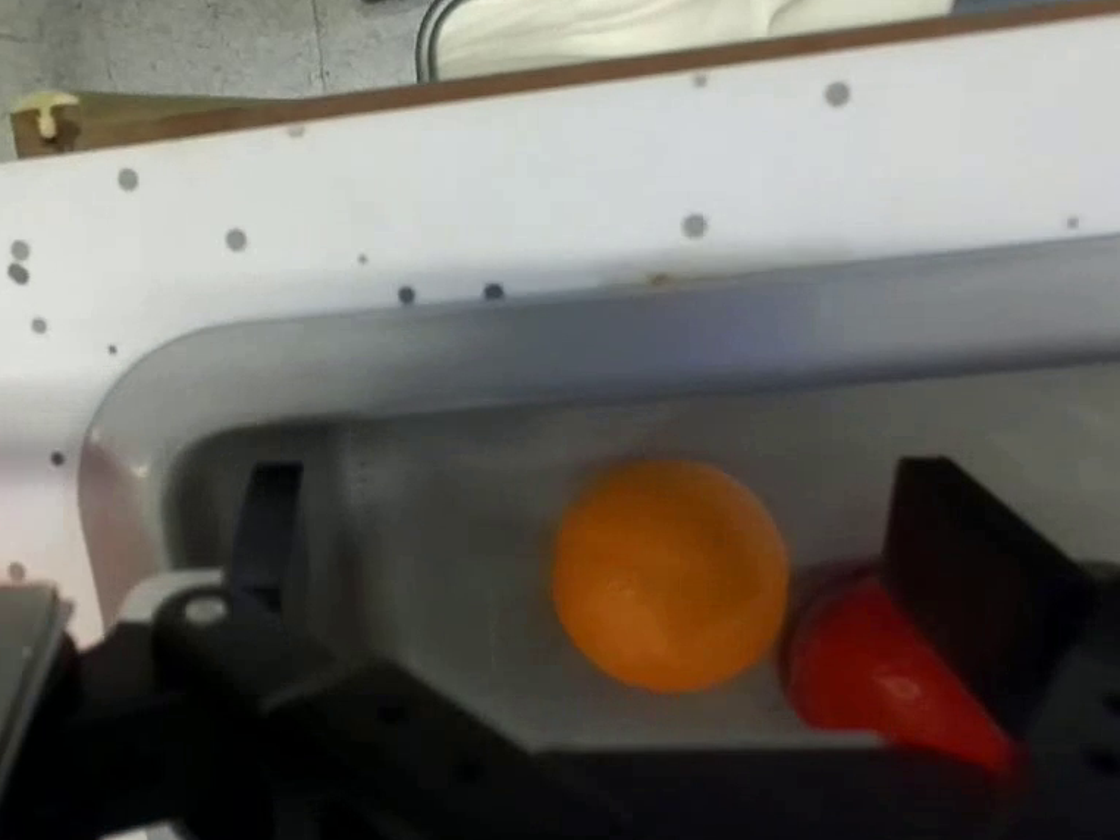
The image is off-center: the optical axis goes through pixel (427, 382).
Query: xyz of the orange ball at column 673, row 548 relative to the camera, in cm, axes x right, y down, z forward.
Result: 3.8, 2.6, 16.1
